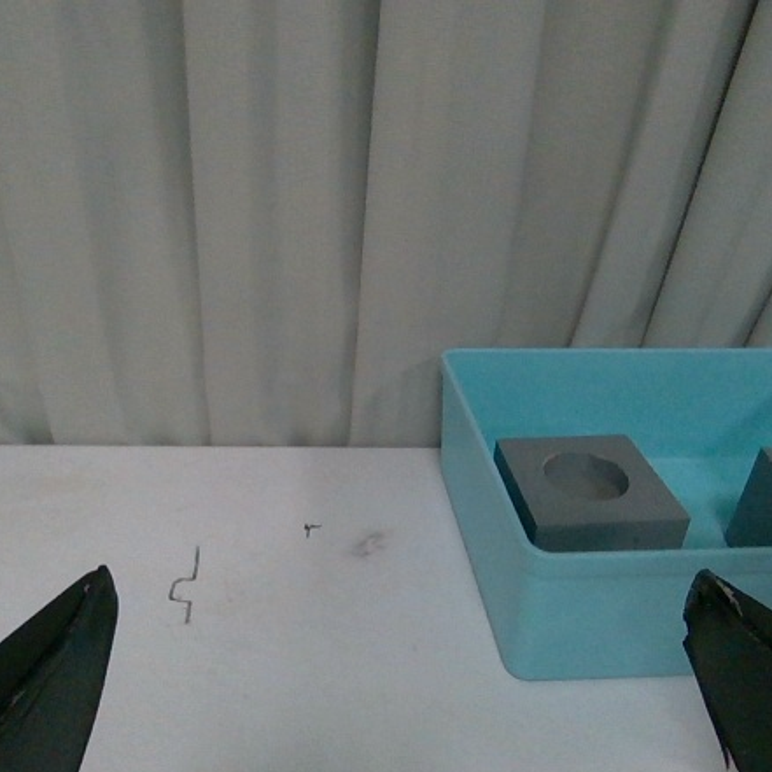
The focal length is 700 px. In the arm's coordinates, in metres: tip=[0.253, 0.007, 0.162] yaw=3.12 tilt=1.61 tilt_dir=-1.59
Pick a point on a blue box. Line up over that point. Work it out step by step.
Blue box: pixel (571, 613)
Where the gripper would land: below the picture
Error right in the picture ≈ 0.125 m
Error up in the picture ≈ 0.194 m
Picture right, in the arm's axes = (cos(yaw), sin(yaw)) = (cos(3.12), sin(3.12)) = (-1.000, 0.022)
Picture up, in the arm's axes = (-sin(yaw), cos(yaw)) = (-0.022, -1.000)
Move = error right × picture right + error up × picture up = 0.125 × (-1.000, 0.022) + 0.194 × (-0.022, -1.000) = (-0.129, -0.191) m
Target = tip + move = (0.253, 0.007) + (-0.129, -0.191) = (0.124, -0.184) m
Length of the move = √((-0.129)² + (-0.191)²) = 0.230 m
Lined up before the move (within 0.02 m)? 0.230 ≥ 0.02, so no
